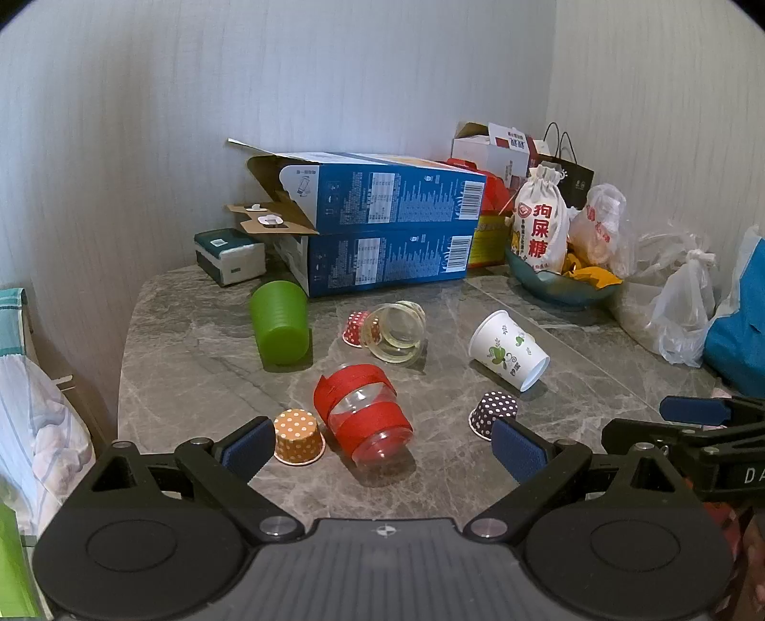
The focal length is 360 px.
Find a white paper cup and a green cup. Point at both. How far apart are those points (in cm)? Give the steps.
White paper cup: at (500, 346), depth ≈ 38.1 cm
Green cup: at (280, 303), depth ≈ 38.8 cm
Difference across the image ≈ 25.0 cm
Depth difference = 38.8 - 38.1 = 0.7 cm
Total distance = √(difference across the image² + depth difference²) = √(25.0² + 0.7²) = 25.0 cm
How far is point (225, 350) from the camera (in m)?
0.408
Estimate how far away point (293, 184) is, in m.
0.424
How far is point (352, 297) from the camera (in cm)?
55.0
